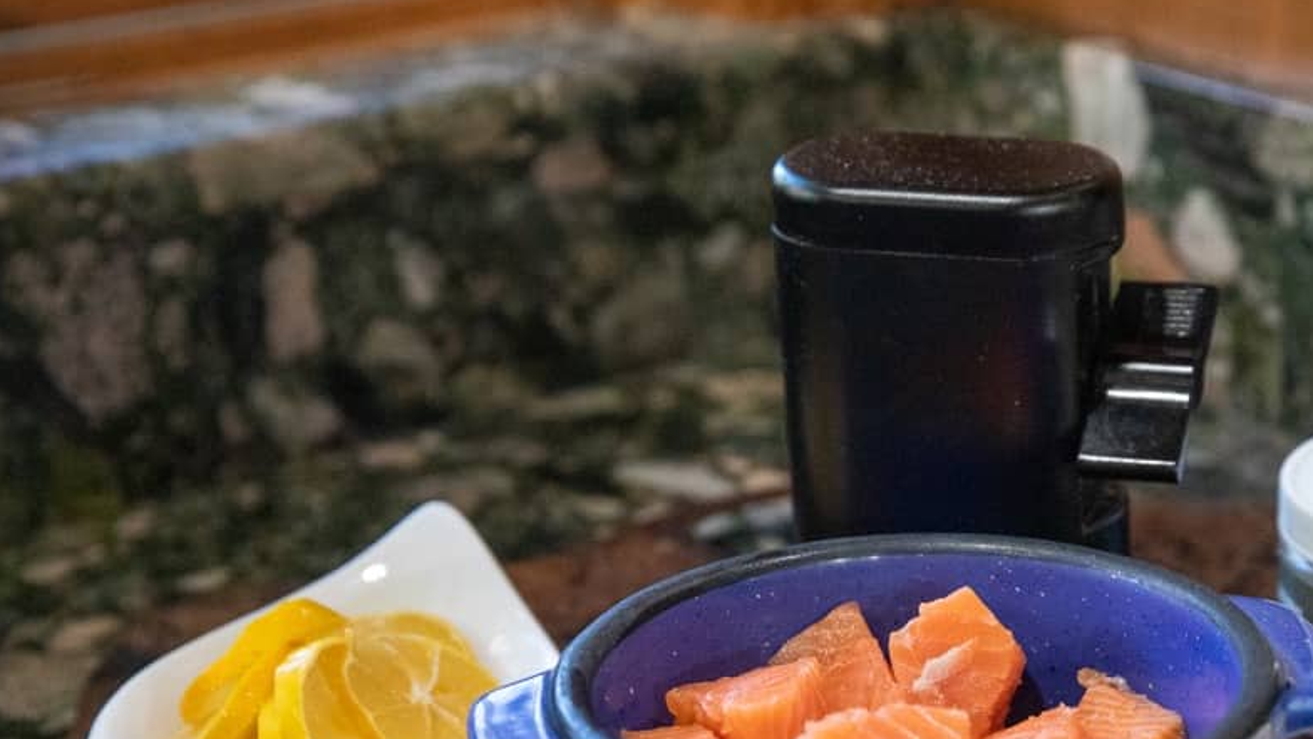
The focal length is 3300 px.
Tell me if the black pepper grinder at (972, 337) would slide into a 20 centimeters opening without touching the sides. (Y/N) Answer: Y
